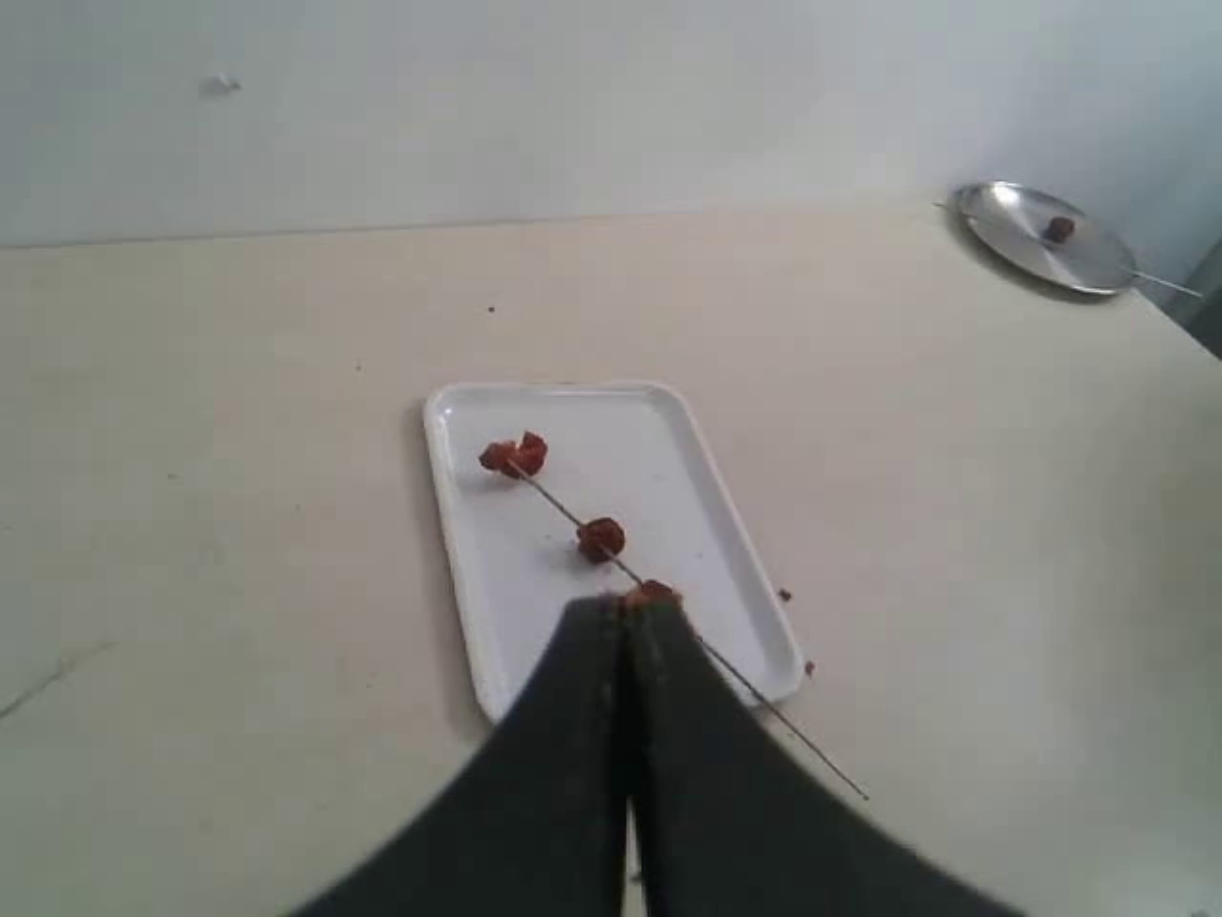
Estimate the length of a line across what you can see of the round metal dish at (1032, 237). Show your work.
True size ≈ 20.5 cm
Edge pixels: (963, 187), (1130, 288)
Apparent size = √((1130 - 963)² + (288 - 187)²) = 195 px
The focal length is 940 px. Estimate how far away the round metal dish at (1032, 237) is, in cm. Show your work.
Depth = focal length × true size / apparent size = 940 × 20.5 / 195 = 98.8 cm
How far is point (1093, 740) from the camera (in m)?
0.58
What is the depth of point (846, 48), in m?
0.84
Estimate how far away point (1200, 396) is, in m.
0.89
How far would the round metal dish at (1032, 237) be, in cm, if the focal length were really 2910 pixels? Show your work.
Depth = focal length × true size / apparent size = 2910 × 20.5 / 195 = 305.9 cm
